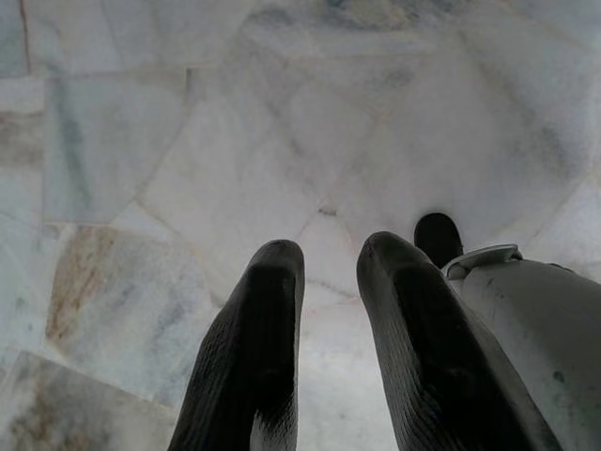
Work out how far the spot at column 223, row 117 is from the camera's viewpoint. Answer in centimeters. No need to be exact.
73
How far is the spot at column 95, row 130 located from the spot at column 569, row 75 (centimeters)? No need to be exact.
91
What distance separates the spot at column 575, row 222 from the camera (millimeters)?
596
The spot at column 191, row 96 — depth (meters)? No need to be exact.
0.75
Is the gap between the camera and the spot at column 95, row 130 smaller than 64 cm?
No
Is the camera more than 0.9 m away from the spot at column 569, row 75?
No
